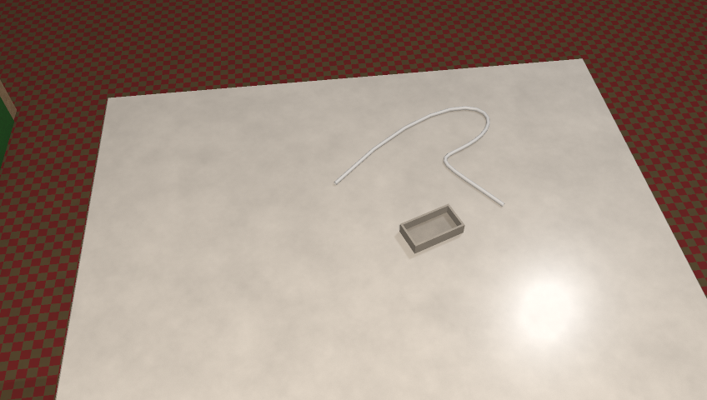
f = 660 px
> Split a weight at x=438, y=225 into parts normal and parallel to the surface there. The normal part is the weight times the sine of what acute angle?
90 degrees.
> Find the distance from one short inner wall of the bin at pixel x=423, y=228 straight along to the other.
7.3 cm.
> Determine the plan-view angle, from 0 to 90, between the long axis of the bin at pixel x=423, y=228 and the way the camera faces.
64 degrees.
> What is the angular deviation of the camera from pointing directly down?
39 degrees.
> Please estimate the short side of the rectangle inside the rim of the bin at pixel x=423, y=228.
3.7 cm.
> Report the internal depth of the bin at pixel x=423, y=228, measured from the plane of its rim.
1.5 cm.
